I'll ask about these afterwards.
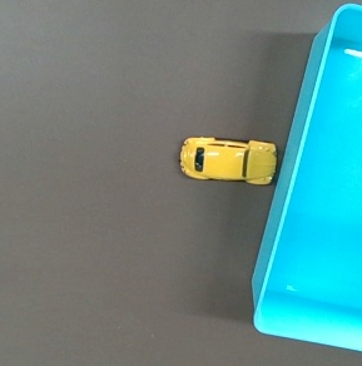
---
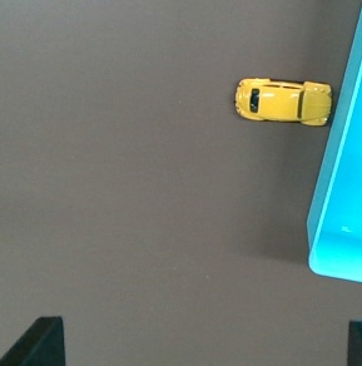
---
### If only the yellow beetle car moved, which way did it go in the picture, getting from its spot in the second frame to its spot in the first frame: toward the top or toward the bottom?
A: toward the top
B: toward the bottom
B

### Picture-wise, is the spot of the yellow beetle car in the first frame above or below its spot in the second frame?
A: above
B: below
B

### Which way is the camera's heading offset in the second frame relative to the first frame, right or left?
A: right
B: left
B

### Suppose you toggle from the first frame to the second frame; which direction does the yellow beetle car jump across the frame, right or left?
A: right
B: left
A

